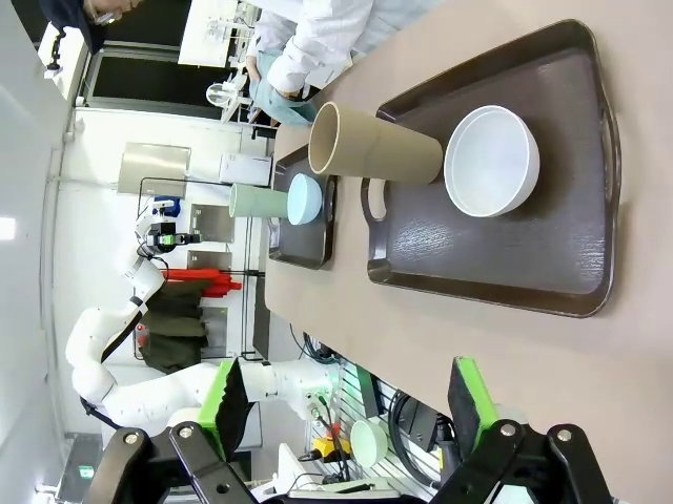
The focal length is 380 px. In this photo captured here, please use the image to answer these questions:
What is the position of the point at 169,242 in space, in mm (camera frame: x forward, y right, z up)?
(1033, -485, 51)

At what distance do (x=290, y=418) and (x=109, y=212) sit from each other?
2.995 m

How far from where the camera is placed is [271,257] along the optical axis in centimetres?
107.8

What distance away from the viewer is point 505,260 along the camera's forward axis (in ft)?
1.279

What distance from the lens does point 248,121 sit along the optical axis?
3476 mm

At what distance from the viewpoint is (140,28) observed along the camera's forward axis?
3.641m

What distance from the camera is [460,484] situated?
2.93 inches

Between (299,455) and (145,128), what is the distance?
12.813 ft

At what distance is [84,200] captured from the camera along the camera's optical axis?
3647mm

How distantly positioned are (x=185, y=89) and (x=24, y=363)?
3.555 metres

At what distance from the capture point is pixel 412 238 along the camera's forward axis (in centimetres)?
54.0

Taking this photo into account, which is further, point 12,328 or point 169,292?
point 169,292

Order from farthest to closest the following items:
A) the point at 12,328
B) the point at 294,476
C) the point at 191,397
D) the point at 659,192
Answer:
1. the point at 12,328
2. the point at 294,476
3. the point at 191,397
4. the point at 659,192

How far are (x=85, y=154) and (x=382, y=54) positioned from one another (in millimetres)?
4279

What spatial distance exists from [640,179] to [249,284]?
4.489m

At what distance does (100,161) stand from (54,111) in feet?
2.815

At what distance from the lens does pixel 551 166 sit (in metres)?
0.334

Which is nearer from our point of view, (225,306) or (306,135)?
(306,135)

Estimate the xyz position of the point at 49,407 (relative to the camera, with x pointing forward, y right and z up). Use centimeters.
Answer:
(324.9, -329.5, -169.9)

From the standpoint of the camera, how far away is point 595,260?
29.0 centimetres

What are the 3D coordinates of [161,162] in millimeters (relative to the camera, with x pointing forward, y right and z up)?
(4016, -2044, 1132)

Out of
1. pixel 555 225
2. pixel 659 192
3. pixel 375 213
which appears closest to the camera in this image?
pixel 659 192

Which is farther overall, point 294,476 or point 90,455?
point 90,455
